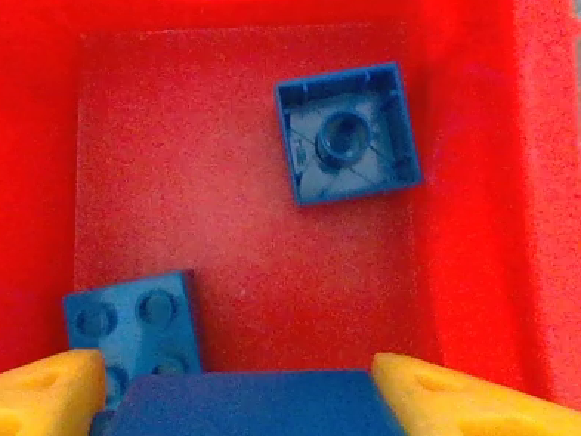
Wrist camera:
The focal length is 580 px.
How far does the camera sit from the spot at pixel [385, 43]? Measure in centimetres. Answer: 16.8 cm
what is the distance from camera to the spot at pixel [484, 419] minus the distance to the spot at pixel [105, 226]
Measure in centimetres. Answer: -9.0 cm
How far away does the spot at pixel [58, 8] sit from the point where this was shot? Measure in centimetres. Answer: 14.4 cm
